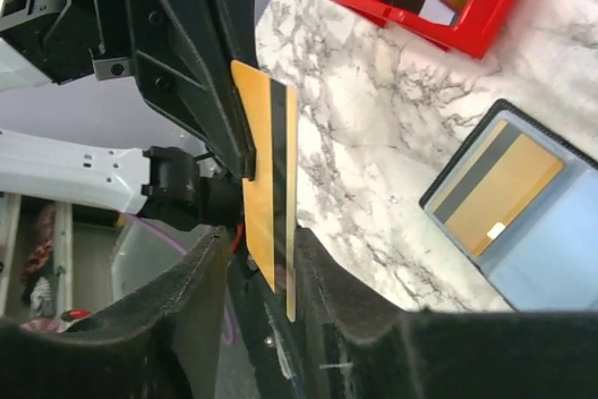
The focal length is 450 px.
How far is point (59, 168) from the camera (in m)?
0.46
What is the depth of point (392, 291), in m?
0.38
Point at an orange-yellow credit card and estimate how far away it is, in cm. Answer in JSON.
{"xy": [267, 100], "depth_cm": 14.9}
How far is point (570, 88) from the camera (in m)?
0.29
